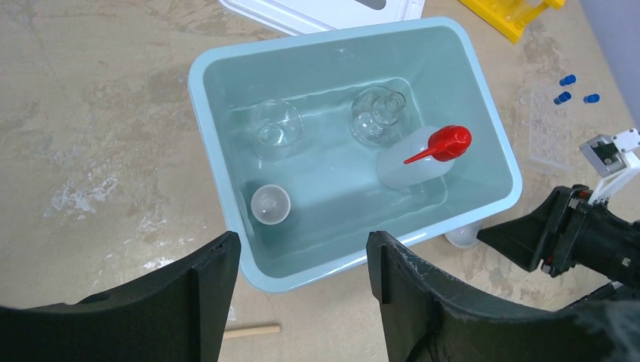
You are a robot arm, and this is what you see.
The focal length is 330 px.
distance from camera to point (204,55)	10.7 in
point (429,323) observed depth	2.9 in
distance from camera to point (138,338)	2.6 in
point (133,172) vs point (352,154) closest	point (133,172)
